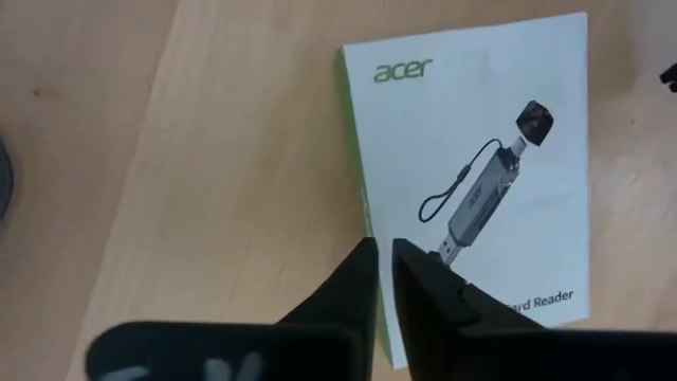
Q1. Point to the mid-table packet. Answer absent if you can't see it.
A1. (477,138)

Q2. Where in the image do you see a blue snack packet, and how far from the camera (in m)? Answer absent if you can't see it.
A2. absent

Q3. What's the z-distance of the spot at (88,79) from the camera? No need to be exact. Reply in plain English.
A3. Looks like 0.11 m.

